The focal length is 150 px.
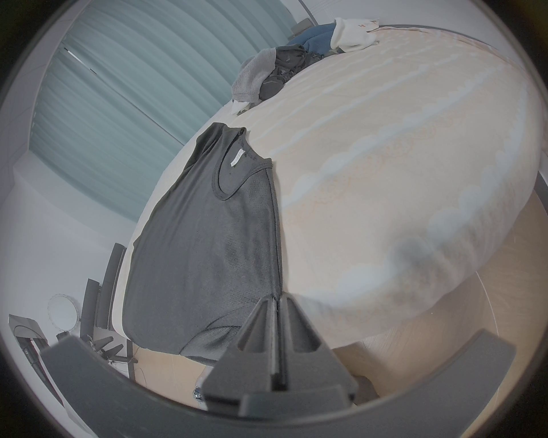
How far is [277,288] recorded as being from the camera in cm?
8.7

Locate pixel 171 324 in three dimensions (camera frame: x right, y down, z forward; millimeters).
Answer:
(-124, 128, 134)

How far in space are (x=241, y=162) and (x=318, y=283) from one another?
0.598 feet

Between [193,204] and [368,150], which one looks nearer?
[368,150]

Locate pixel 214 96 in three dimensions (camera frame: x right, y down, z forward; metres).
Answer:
(-0.561, -1.166, 1.097)

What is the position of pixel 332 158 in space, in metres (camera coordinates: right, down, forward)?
(0.047, -0.048, 0.108)

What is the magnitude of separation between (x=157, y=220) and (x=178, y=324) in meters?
0.31

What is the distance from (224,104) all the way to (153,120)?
0.76 m

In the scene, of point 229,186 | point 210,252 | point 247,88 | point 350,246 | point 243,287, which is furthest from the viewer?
point 247,88

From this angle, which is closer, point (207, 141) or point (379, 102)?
point (379, 102)

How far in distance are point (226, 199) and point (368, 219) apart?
14.6cm

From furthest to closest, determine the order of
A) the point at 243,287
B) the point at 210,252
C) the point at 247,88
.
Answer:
the point at 247,88, the point at 210,252, the point at 243,287

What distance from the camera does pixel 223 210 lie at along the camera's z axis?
0.16 metres

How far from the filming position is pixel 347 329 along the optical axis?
0.214 ft

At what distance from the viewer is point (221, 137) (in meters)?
0.31

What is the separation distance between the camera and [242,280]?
10.5cm

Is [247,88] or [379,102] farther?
[247,88]

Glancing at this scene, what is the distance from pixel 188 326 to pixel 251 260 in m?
0.11

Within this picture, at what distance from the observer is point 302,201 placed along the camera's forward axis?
0.11 metres

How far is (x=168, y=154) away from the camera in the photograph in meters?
1.39

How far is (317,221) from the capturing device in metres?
0.09

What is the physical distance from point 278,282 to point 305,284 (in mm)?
18

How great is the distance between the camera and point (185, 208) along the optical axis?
24.2 centimetres
